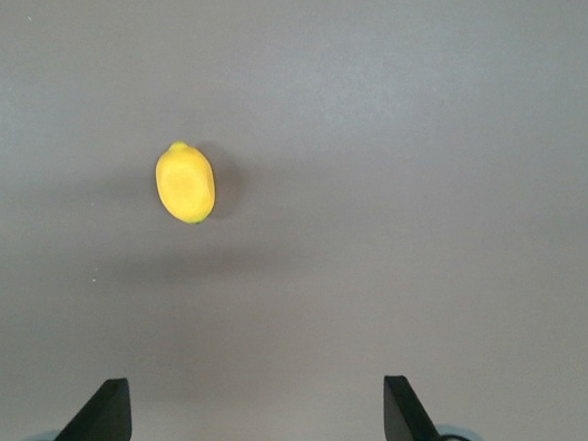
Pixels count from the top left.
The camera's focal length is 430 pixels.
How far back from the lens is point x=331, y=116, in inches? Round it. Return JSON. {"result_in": 20}
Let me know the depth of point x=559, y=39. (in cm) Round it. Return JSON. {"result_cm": 48}
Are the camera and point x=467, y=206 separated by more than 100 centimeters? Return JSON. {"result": false}
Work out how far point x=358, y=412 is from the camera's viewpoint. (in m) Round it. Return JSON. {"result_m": 0.58}
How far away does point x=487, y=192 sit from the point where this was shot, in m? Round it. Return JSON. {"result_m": 0.52}
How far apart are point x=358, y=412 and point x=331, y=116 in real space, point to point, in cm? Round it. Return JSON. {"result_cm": 39}
